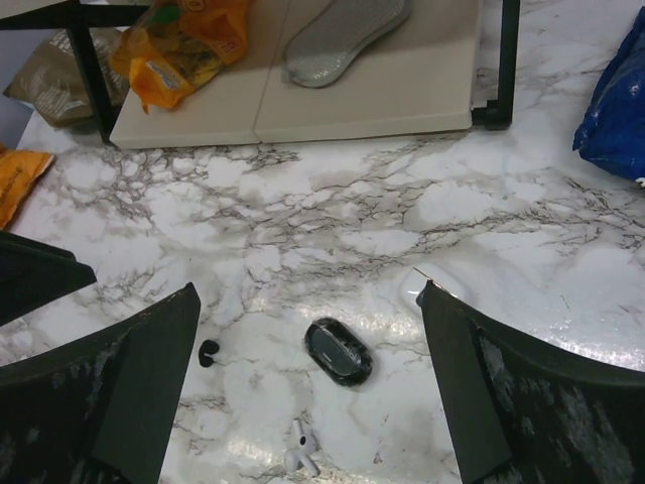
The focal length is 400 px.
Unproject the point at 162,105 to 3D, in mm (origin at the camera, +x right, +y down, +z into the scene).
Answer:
(-199, -169, 480)

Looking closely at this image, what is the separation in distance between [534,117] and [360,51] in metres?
0.185

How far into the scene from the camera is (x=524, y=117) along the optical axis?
1.190 ft

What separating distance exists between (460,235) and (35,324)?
533mm

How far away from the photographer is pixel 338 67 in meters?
0.410

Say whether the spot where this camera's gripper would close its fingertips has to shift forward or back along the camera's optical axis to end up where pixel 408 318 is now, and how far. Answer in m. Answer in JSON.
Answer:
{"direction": "forward", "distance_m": 0.193}

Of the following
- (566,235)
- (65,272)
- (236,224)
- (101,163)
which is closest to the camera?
(65,272)

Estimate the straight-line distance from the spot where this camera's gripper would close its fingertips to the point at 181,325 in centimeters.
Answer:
4.6

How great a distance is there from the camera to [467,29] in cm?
38.0

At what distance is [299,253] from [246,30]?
1.014 ft

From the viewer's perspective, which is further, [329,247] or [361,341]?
[329,247]

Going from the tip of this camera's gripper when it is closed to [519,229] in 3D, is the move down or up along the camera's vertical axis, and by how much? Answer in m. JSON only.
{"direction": "up", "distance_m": 0.032}

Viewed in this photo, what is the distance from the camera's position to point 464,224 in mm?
351

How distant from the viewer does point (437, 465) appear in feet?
0.981

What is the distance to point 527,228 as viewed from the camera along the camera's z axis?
331mm

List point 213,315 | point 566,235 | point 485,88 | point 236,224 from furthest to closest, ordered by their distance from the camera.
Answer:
point 236,224
point 213,315
point 485,88
point 566,235

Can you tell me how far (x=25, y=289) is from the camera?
0.786 feet

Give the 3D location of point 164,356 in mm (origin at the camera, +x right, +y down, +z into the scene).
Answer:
(-48, 34, 118)

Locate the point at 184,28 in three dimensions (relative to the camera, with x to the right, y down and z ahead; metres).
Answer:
(-0.167, -0.256, 0.466)

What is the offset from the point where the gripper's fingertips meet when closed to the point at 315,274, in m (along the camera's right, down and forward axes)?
(-0.003, 0.010, 0.238)

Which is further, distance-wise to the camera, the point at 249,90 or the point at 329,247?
the point at 249,90

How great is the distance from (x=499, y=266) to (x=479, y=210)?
0.054 m

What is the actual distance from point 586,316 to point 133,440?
12.38 inches

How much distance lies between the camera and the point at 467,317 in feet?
0.351

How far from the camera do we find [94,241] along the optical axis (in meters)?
0.519

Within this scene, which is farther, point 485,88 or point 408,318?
point 485,88

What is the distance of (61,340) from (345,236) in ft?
1.241
